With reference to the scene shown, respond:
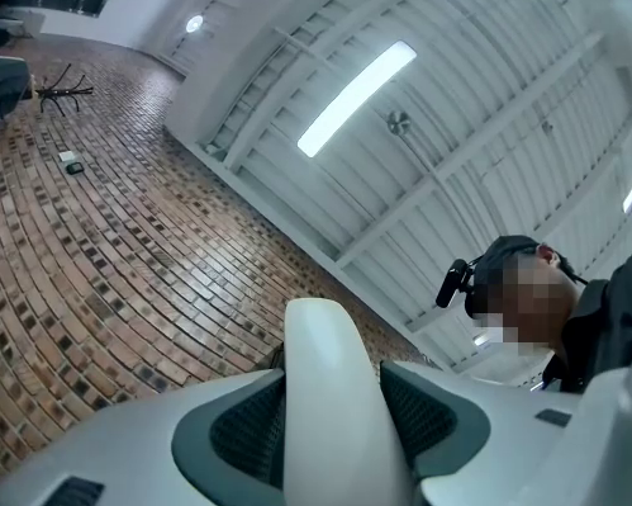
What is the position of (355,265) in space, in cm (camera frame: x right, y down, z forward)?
(47.0, 14.9, 225.3)

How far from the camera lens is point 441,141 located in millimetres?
1530

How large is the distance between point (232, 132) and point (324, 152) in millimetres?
1020

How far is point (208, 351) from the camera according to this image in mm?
663

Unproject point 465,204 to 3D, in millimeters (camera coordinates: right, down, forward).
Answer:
(1626, -573, 1747)

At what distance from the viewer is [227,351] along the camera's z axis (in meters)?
0.717

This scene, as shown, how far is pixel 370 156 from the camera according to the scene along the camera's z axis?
1.735 meters

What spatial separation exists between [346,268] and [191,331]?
1833 millimetres

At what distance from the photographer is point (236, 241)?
1.228m

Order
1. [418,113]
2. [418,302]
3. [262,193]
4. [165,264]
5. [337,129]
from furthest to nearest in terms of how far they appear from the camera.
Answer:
1. [418,302]
2. [262,193]
3. [418,113]
4. [337,129]
5. [165,264]

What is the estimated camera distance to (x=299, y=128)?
173.9cm

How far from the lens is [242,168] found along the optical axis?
1996 mm

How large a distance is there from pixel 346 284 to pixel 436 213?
124.6cm

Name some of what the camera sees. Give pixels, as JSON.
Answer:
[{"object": "brick wall", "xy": [62, 270]}]

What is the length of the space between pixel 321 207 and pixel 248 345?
1.589m

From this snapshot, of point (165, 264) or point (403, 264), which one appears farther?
point (403, 264)

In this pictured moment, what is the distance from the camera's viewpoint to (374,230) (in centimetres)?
187.4

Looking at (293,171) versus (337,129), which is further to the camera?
(293,171)
